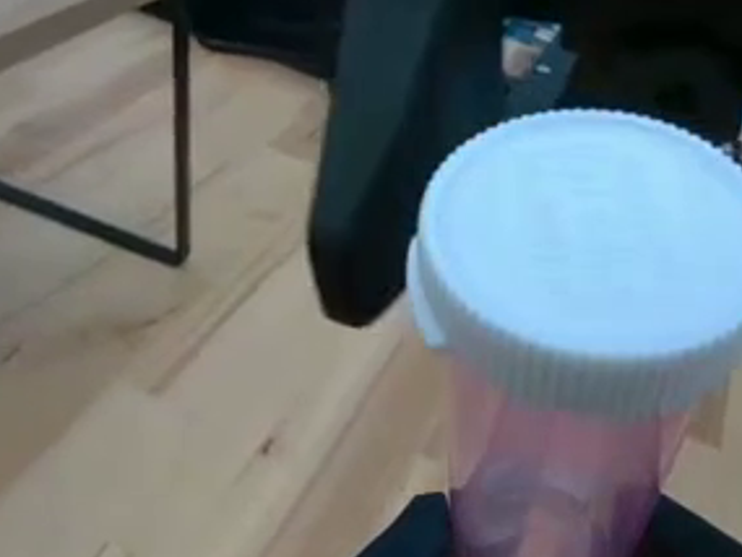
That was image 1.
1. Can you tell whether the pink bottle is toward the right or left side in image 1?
right
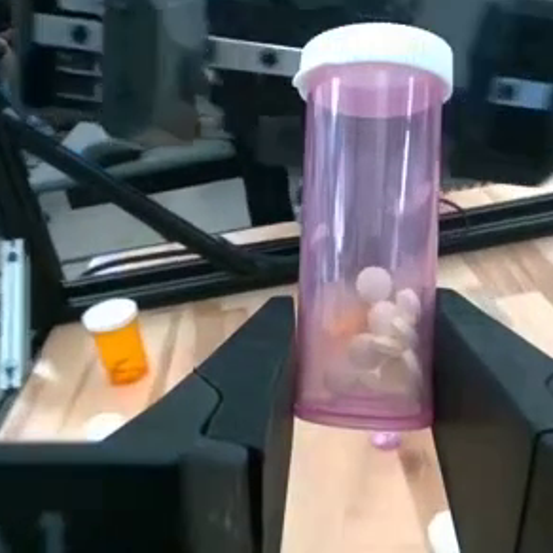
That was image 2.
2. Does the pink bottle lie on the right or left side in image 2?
right
